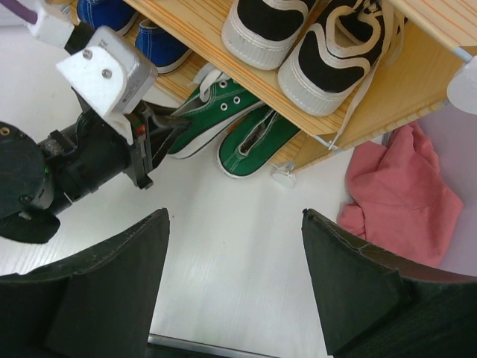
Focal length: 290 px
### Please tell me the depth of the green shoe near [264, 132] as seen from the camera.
Roughly 39.2 centimeters from the viewpoint.

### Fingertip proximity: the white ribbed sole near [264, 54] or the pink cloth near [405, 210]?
closer: the white ribbed sole

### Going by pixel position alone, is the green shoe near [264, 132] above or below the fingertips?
The green shoe near [264, 132] appears above the fingertips in the photo.

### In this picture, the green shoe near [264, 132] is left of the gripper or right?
The answer is right.

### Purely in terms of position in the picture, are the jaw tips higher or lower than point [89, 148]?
The jaw tips are lower in the picture.

